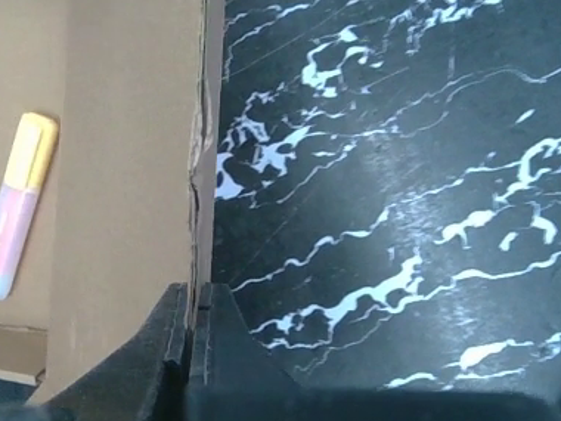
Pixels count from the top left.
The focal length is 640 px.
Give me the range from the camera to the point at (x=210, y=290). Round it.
about 0.14 meters

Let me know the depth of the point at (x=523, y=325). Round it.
about 0.36 meters

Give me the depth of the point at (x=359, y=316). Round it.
about 0.37 meters

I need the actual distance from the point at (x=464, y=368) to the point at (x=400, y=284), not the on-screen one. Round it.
about 0.06 meters

